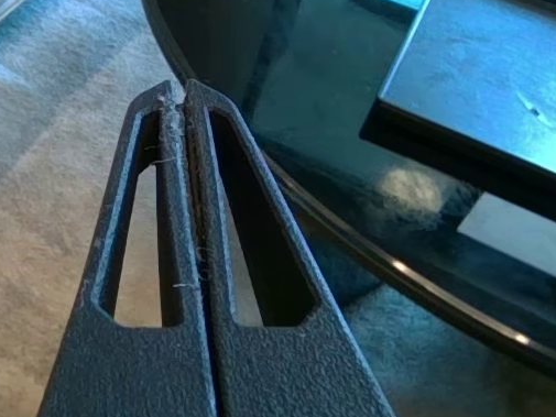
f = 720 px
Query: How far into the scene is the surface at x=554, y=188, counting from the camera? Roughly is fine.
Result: 0.55 metres
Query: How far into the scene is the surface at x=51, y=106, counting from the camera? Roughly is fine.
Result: 1.10 metres
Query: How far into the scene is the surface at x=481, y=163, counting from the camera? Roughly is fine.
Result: 0.55 metres
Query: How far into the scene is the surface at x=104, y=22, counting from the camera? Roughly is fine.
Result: 1.25 metres
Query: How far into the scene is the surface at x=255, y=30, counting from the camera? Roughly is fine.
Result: 0.60 metres
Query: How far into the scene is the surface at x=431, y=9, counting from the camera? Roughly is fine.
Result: 0.65 metres
